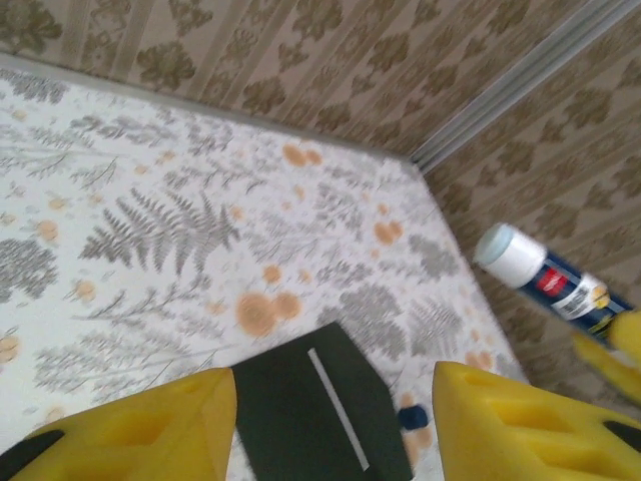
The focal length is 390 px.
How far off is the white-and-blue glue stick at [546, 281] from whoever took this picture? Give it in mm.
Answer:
175 mm
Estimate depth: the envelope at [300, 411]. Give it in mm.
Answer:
367 mm
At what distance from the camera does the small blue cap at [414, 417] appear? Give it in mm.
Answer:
427 mm
